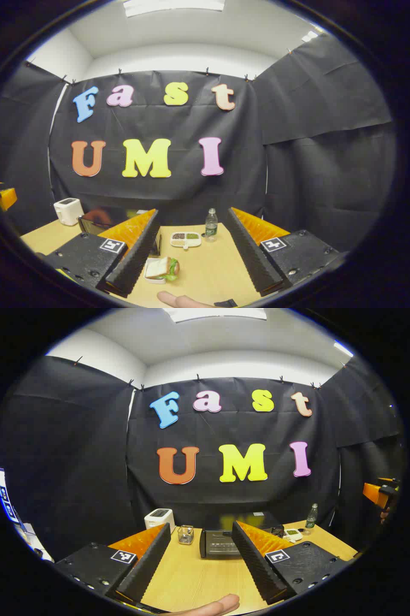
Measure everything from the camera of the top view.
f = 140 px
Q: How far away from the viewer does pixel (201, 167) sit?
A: Roughly 987 mm
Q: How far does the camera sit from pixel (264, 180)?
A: Roughly 1059 mm
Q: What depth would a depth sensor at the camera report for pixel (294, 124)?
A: Roughly 777 mm
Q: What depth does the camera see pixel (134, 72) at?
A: Roughly 955 mm
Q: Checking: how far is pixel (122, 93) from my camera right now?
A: Roughly 901 mm
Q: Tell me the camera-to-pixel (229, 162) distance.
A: Roughly 1052 mm
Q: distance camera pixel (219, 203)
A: Roughly 977 mm
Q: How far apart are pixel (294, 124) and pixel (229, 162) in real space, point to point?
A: Roughly 589 mm
